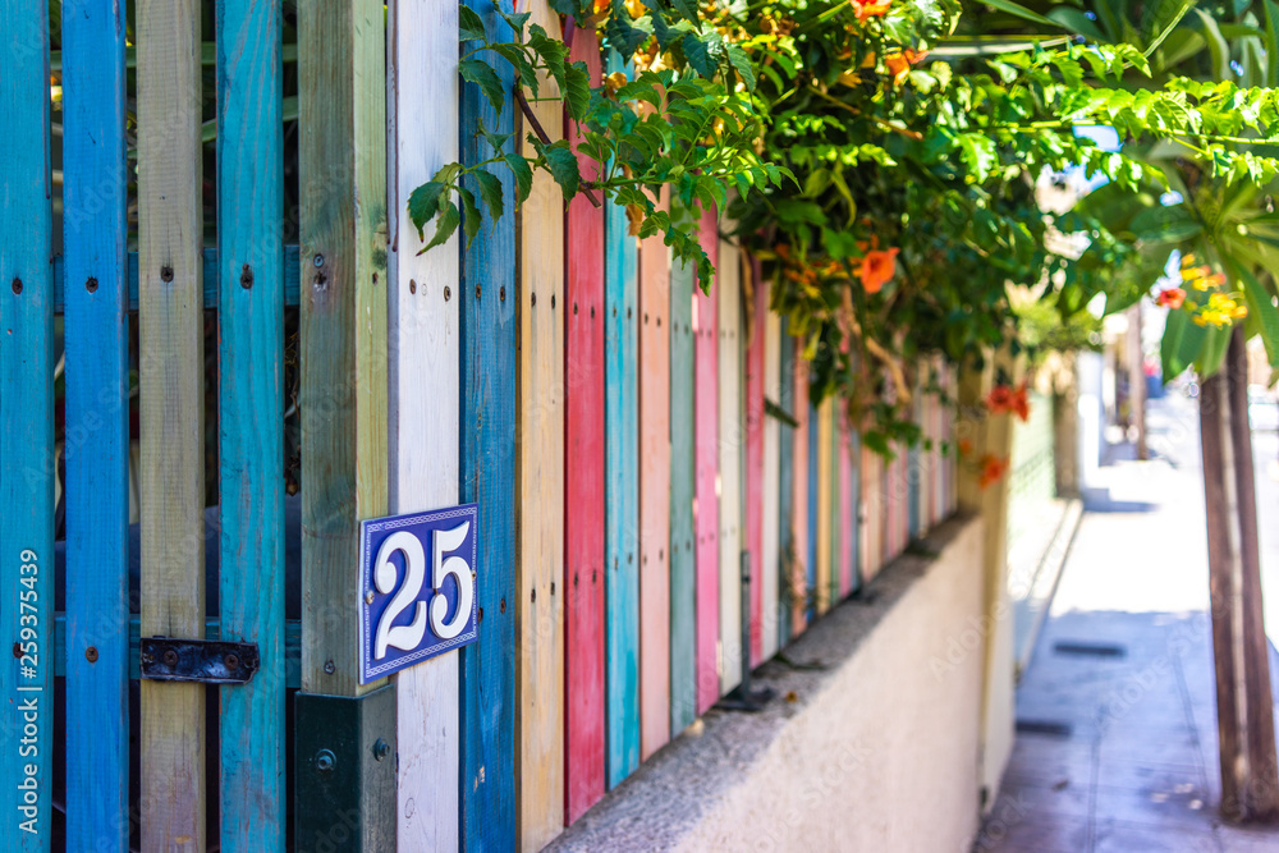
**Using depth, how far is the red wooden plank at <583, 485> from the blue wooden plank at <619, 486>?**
73 millimetres

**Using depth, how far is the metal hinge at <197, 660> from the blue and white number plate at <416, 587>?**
158 millimetres

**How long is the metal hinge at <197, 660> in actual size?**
81 millimetres

